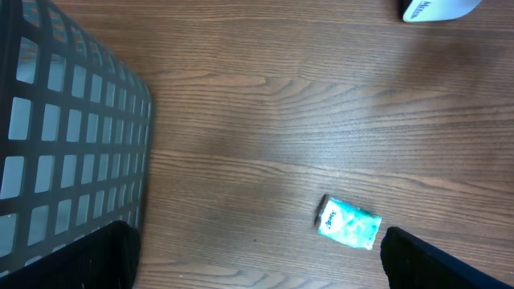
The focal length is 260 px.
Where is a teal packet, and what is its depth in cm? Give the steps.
Position in the image: (347, 224)
Endpoints: (319, 212), (375, 235)
Size in pixels = √((375 - 319)² + (235 - 212)²) = 61 px
Physical size ≈ 7.6 cm
Distance = focal length × physical size / size in pixels = 260 × 7.6 / 61 = 32.4 cm
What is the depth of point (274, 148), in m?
0.38
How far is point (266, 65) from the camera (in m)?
0.39
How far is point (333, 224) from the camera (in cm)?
34.6
